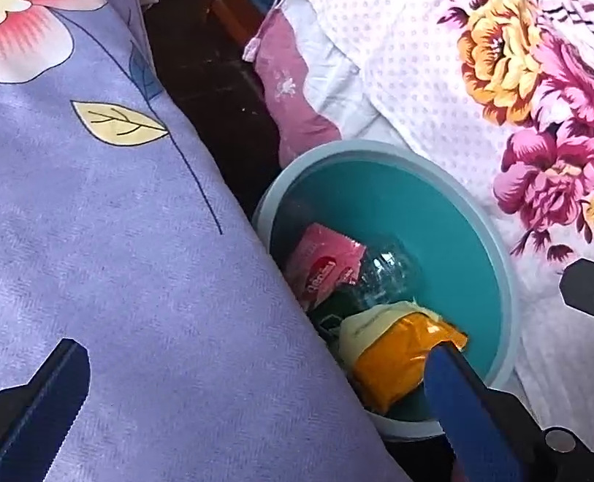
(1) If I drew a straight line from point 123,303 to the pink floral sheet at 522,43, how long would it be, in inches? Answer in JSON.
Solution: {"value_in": 15.6}
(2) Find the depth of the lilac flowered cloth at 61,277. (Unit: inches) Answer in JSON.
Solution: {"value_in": 6.9}
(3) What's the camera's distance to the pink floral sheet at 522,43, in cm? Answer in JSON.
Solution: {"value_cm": 35.3}
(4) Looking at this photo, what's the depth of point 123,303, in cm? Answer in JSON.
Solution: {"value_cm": 18.3}
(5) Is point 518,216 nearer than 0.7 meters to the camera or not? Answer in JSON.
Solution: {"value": true}
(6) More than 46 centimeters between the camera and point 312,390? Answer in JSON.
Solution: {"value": false}
